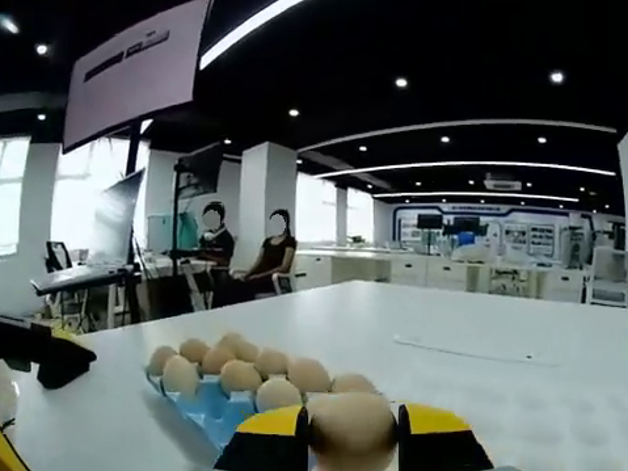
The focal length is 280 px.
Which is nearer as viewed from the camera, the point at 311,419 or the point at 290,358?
the point at 311,419

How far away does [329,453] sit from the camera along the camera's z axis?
8.5 centimetres

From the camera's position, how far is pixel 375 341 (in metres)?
0.45

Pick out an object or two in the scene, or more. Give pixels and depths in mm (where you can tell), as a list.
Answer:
- table (480,385)
- egg tray (210,406): 208 mm

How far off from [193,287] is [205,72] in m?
2.52

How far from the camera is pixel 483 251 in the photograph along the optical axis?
101.56 inches

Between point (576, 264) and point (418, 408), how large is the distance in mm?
3484

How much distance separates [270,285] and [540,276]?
2.55 metres

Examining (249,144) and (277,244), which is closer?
(277,244)

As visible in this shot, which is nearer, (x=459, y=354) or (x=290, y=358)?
(x=290, y=358)

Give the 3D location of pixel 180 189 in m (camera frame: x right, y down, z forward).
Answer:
(-0.996, -0.366, 1.874)

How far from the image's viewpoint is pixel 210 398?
21.4 centimetres

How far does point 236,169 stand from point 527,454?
232.73 inches

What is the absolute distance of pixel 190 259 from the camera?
2.18 metres

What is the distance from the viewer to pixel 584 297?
1.55 m

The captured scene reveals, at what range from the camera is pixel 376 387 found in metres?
0.29

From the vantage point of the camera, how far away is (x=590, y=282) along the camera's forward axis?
4.971 ft

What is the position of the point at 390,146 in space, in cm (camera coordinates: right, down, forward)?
(139.2, -174.4, 497.2)
